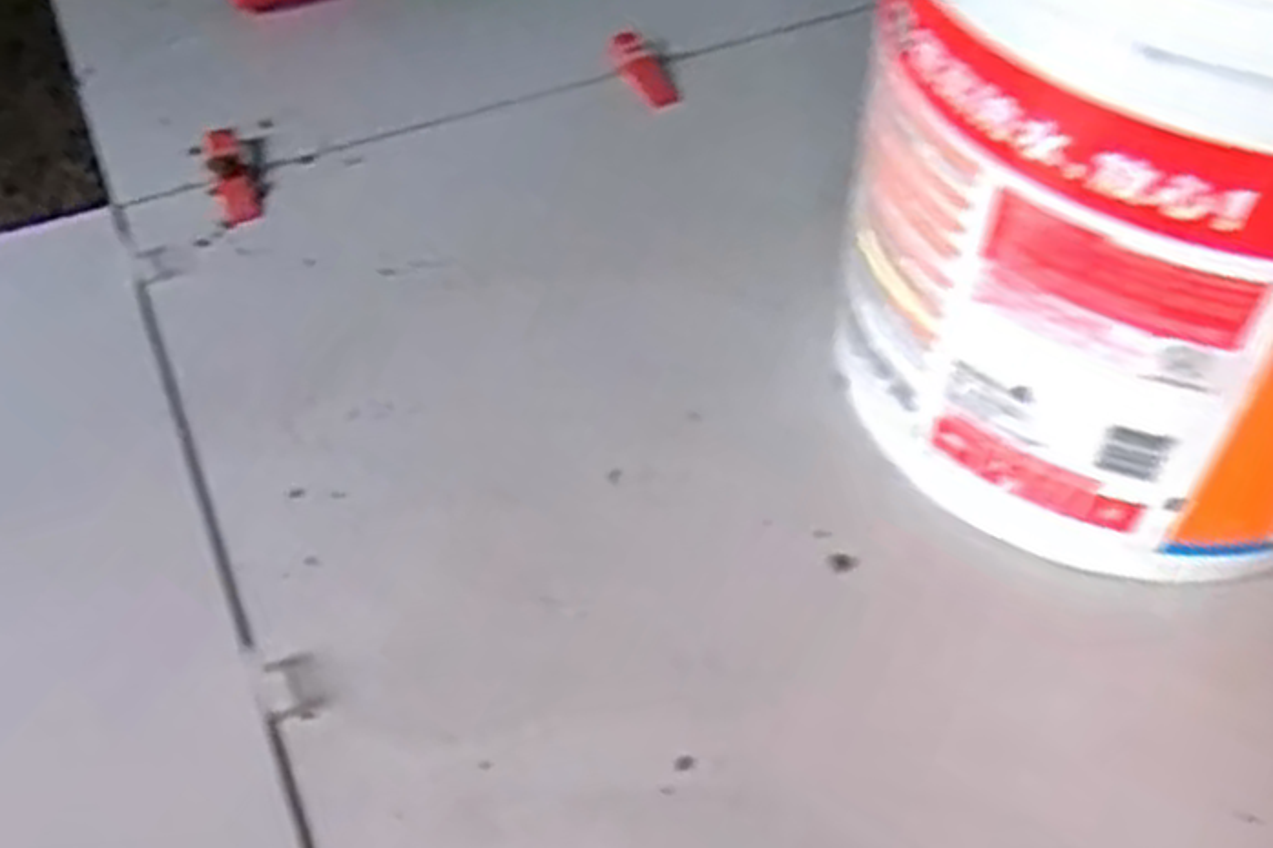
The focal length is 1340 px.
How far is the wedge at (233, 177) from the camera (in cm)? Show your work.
Endpoints: (223, 128), (246, 223)
True span ≈ 6.3 cm
Span in the image = √((246 − 223)² + (223 − 128)²) = 98 px
Distance = focal length × true span ÷ span in the image = 1340 × 6.3 ÷ 98 = 86.1 cm
